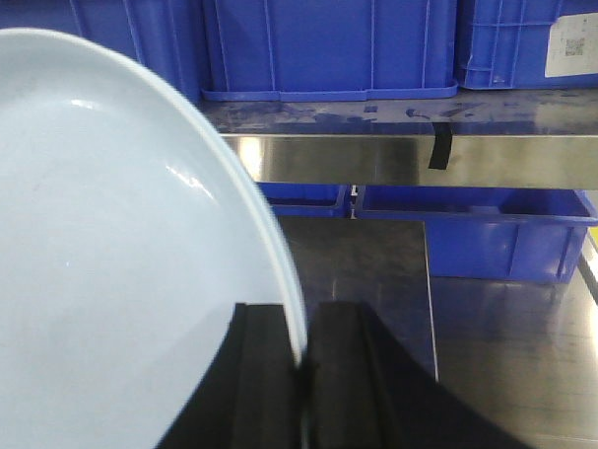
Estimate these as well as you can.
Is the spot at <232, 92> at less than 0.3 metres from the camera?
No

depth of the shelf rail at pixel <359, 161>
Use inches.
I'd say 20.7 inches.

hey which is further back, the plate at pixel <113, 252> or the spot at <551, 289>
The spot at <551, 289> is the more distant one.

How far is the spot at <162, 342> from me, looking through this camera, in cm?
Estimated at 16.1 centimetres.

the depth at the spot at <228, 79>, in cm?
69.2 centimetres.

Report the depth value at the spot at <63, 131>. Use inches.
It's about 6.3 inches away.

